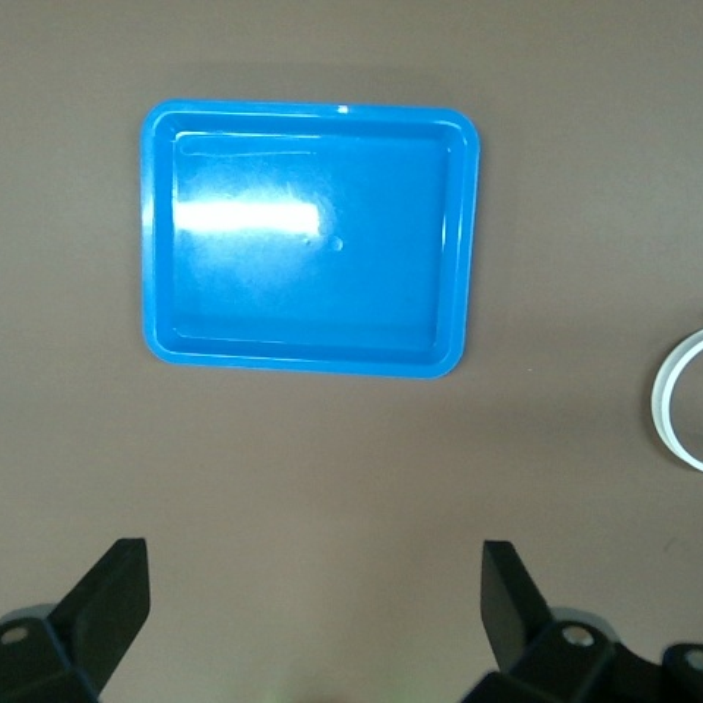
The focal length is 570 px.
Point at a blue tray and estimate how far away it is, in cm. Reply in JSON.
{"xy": [308, 227], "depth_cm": 59.5}
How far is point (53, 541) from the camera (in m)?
0.67
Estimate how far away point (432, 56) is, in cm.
56.0
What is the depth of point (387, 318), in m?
0.61
